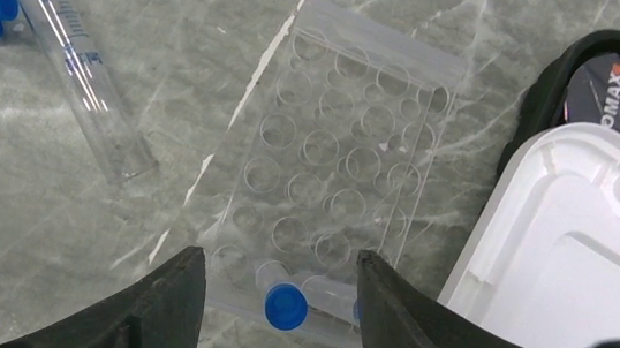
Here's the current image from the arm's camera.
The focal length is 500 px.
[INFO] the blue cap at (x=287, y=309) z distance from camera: 15cm.
